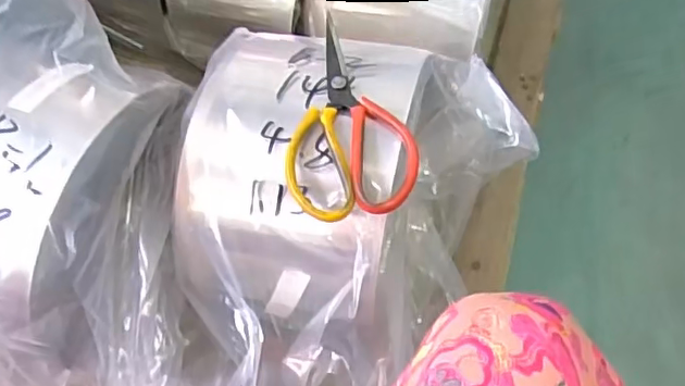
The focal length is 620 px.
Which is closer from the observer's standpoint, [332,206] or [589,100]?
[332,206]

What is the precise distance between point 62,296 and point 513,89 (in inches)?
20.83

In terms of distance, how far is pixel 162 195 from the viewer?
489 mm

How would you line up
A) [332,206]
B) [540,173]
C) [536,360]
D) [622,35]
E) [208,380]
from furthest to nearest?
[622,35] > [540,173] > [208,380] > [332,206] > [536,360]

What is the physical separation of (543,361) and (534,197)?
57.6 cm

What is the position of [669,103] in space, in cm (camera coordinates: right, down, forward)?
(49.6, -13.5, 92.7)

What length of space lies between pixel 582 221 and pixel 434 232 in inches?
14.23

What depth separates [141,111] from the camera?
0.48m

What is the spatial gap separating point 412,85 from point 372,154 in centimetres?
6.6

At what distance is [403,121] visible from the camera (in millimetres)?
444

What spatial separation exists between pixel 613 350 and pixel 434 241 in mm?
358

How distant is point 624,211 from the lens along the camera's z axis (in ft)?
2.76

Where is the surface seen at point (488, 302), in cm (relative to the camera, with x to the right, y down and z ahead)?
(8.4, 6.3, 35.0)

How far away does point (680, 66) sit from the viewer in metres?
0.96

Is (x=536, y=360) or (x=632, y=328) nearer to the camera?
(x=536, y=360)

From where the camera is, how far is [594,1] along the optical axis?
1.01 meters

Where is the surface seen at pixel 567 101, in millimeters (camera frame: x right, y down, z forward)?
(346, -141, 945)

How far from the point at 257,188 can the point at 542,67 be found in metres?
0.45

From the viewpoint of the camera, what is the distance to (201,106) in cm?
47.4

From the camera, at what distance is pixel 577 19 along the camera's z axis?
1002 millimetres

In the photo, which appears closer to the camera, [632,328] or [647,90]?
[632,328]

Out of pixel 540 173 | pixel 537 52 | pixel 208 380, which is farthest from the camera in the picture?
pixel 540 173

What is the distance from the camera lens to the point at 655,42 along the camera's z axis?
0.97 meters
